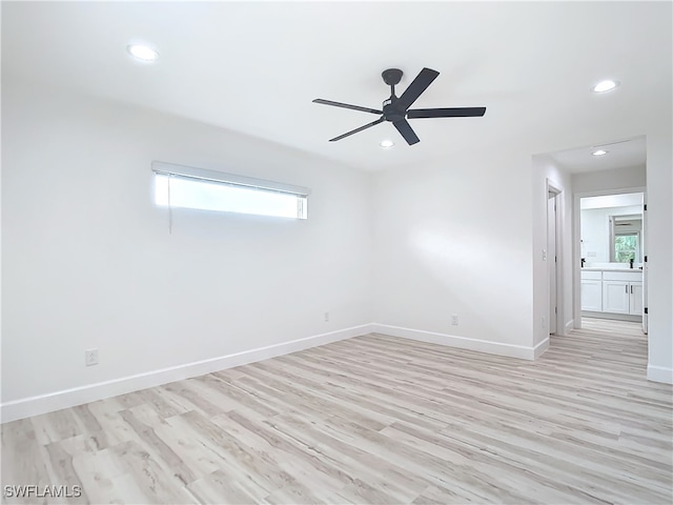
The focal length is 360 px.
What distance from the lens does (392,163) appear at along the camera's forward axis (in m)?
4.90

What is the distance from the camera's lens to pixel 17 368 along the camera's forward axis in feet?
8.14

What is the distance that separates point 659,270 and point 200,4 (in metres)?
4.10

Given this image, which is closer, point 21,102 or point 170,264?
point 21,102

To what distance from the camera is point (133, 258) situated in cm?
300

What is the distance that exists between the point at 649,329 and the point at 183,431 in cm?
398

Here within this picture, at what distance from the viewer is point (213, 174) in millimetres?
3469

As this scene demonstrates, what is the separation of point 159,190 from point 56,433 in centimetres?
193

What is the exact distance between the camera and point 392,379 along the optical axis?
327cm

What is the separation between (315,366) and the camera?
12.0 feet

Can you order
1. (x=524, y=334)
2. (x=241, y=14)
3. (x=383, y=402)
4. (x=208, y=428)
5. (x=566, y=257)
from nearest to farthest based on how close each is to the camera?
1. (x=241, y=14)
2. (x=208, y=428)
3. (x=383, y=402)
4. (x=524, y=334)
5. (x=566, y=257)

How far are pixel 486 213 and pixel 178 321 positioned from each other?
355 cm

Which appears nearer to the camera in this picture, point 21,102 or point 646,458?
point 646,458

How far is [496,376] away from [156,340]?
3.11 meters

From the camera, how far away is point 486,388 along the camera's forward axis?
3.01 meters

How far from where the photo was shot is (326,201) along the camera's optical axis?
4699mm

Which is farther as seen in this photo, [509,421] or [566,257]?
[566,257]

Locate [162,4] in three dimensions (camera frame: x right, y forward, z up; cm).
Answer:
(-87, 179, 124)

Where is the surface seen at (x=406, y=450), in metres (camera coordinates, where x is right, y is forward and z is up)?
(0.40, 2.05, -1.14)

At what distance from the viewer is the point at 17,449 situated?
2064 millimetres

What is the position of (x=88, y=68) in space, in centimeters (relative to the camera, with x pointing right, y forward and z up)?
(-166, 239, 123)

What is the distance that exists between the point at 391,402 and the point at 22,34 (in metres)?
3.32

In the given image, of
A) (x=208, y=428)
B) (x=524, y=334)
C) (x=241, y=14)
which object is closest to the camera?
(x=241, y=14)
